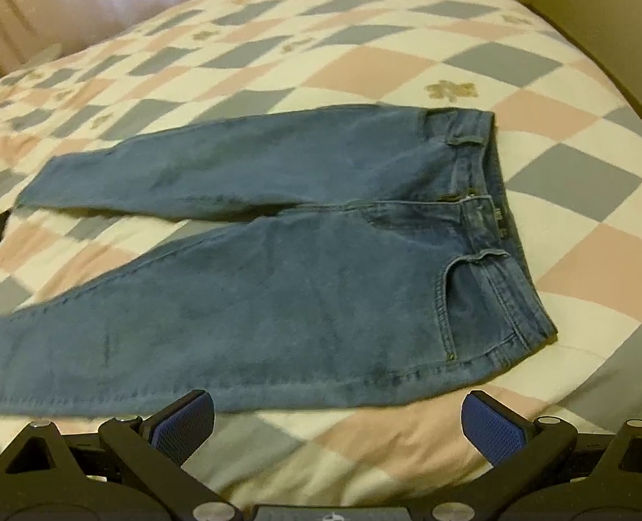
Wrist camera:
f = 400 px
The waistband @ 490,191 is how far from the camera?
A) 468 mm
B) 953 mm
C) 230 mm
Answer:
A) 468 mm
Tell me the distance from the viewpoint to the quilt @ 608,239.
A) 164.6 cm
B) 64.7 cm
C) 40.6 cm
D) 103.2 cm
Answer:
C) 40.6 cm
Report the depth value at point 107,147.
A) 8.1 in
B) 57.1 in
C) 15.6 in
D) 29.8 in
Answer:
D) 29.8 in
